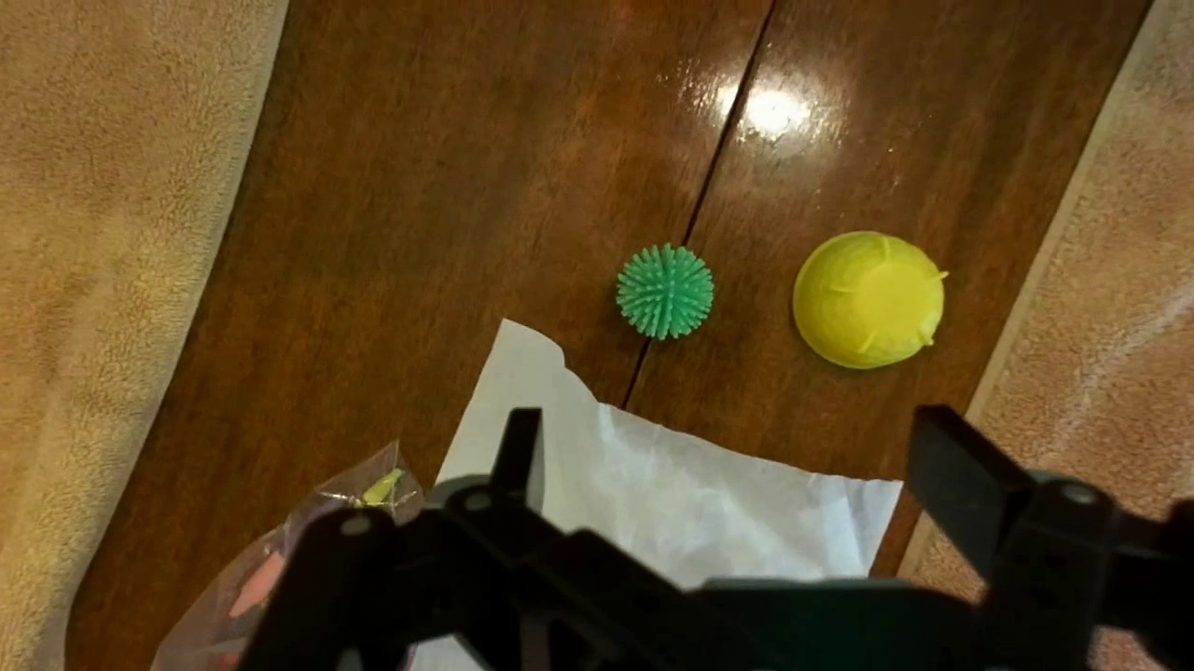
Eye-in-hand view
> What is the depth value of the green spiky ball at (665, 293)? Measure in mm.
Approximately 262mm.
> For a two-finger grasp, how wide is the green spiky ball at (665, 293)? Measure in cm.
3.8cm
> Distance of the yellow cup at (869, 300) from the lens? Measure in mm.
Roughly 257mm.
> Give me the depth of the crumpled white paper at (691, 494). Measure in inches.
10.6in from the camera.
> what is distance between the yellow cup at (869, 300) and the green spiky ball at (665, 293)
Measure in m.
roughly 0.077m
